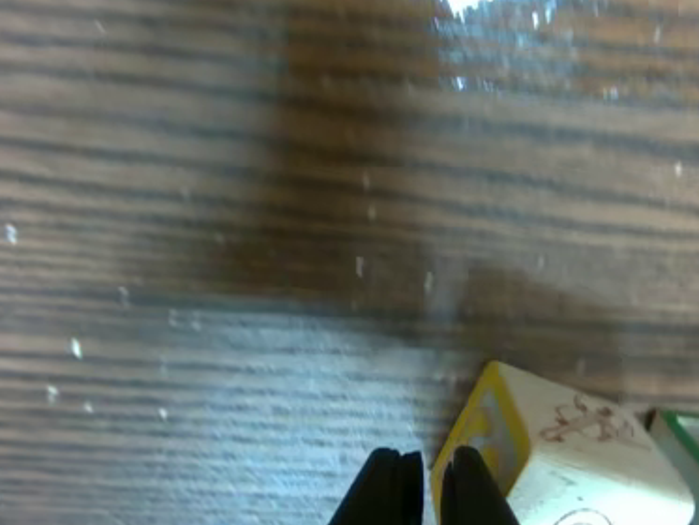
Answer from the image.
Question: For the log: distance between the surface at 523,242 and the surface at 696,90? (in millimeters) Roughly is fine. Just the number.
Answer: 39

Question: How far from the surface at 415,250 is the surface at 17,42? (in millimeters) Roughly is fine. Just the number.
Answer: 71

Question: How far does the surface at 523,242 lie from the point of view of this shot? (in millimeters) Roughly is fine. Just the number.
Answer: 107

Question: From the camera, how far is the surface at 415,250? (in millimeters) Roughly is fine. Just the number.
Answer: 108

Question: Kindly provide the distance between the surface at 388,21 and the surface at 626,194. (in millimeters) Roughly is fine. Just the number.
Answer: 51

Question: I'm checking: the surface at 696,90 further than 41mm from the camera? Return a boolean.
Answer: True

